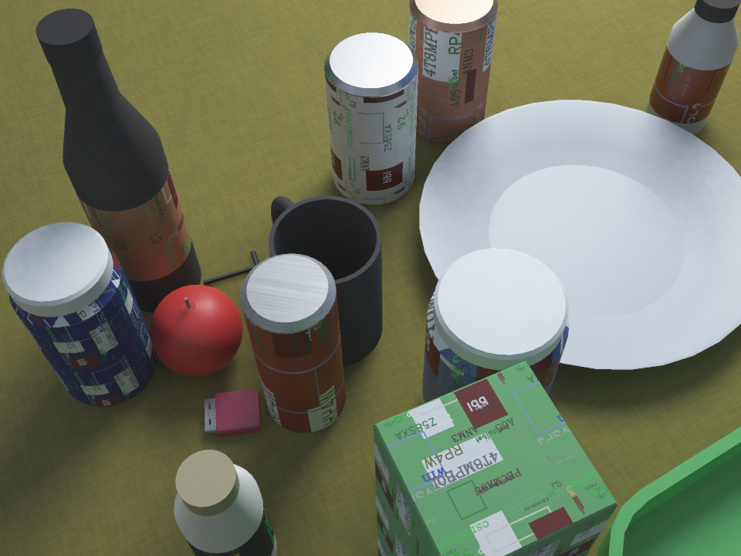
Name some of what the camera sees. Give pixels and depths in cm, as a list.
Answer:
- can (372,116): 58.9 cm

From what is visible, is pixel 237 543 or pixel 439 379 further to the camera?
pixel 439 379

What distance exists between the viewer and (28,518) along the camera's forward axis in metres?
0.529

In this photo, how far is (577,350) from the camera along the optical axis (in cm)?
57.0

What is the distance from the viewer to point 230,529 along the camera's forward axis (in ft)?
1.423

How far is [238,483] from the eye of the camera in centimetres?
42.8

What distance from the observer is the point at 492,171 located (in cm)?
67.8

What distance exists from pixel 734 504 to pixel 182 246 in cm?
39.5

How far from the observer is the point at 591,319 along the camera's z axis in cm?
60.1

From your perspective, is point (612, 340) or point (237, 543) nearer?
point (237, 543)

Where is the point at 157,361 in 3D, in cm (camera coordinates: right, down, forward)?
(-14.8, 5.7, 58.4)

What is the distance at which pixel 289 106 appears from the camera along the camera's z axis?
0.738m

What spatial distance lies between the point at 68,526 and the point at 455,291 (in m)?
0.284

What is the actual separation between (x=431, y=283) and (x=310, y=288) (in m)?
0.181

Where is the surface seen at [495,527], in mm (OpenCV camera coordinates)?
(45, 90, 306)

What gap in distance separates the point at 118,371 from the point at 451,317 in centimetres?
22.5

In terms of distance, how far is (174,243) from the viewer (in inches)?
22.54

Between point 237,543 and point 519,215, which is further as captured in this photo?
point 519,215
